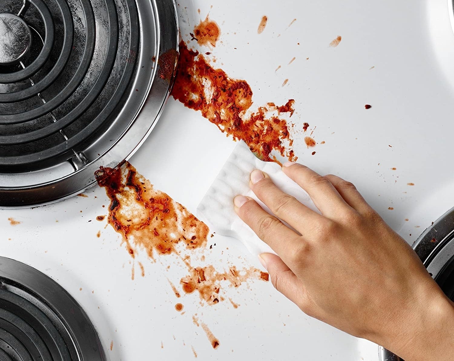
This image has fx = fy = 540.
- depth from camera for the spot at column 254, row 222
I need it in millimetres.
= 372
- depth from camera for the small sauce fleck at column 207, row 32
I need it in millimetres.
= 400
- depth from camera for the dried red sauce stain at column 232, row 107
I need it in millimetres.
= 400
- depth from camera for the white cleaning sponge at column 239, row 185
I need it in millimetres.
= 387
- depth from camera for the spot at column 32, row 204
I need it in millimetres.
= 385
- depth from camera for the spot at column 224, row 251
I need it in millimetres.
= 394
